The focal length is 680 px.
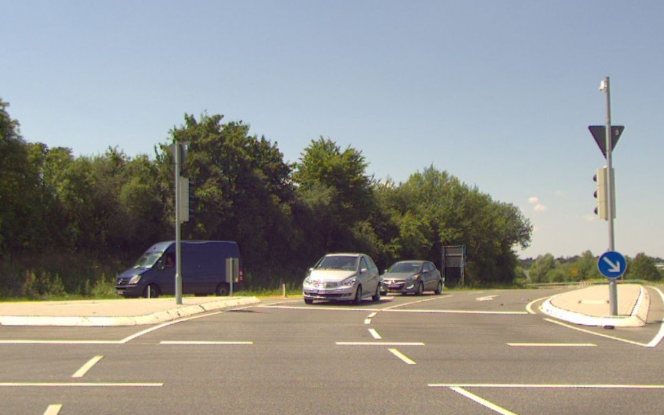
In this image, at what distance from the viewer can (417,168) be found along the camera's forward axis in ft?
250

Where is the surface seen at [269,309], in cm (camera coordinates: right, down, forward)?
(-151, 237, 1640)

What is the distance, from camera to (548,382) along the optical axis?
7.94 m

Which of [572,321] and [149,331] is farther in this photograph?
[572,321]

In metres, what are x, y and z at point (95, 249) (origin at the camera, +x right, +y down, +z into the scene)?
(-12.87, 2.20, 36.59)

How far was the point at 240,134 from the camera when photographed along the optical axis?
4603cm

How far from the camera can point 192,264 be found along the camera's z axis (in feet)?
98.2

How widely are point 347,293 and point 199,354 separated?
1178 centimetres

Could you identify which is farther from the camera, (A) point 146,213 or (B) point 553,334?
(A) point 146,213

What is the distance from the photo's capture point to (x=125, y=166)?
3771 cm

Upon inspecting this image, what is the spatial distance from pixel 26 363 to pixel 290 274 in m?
35.5

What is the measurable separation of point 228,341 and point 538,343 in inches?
197

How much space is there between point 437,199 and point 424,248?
4984 millimetres

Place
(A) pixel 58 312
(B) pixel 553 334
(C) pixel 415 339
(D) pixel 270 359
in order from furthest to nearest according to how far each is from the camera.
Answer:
(A) pixel 58 312
(B) pixel 553 334
(C) pixel 415 339
(D) pixel 270 359

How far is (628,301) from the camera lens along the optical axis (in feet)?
56.8

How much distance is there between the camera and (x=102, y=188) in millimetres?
35311

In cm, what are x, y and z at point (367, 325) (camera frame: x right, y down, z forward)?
(67, 222, 1323)

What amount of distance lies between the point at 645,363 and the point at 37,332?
9.45 metres

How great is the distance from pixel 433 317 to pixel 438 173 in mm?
58818

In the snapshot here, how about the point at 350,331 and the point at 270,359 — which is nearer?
the point at 270,359

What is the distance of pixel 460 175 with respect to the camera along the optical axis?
2851 inches

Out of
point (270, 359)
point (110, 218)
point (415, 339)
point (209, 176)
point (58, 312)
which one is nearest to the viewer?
point (270, 359)

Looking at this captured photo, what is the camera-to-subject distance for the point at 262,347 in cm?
1016
